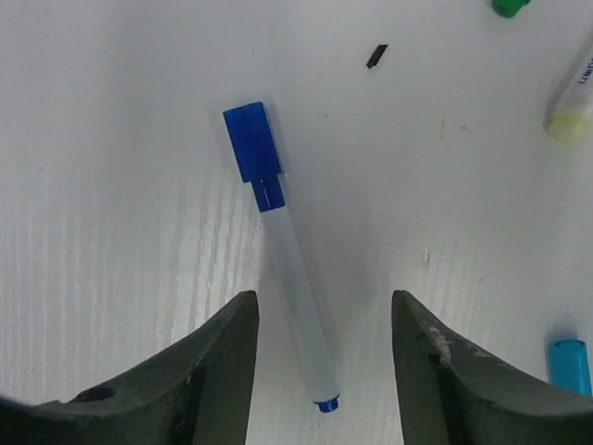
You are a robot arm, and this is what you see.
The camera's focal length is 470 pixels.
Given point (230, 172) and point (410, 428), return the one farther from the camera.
point (230, 172)
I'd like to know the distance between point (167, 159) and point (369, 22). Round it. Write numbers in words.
eight centimetres
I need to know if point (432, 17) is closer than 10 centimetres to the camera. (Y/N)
N
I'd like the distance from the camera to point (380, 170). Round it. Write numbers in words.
sixteen centimetres
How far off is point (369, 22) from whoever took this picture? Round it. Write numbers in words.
fifteen centimetres
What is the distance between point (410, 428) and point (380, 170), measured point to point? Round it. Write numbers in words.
eight centimetres
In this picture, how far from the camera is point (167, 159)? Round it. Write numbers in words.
sixteen centimetres
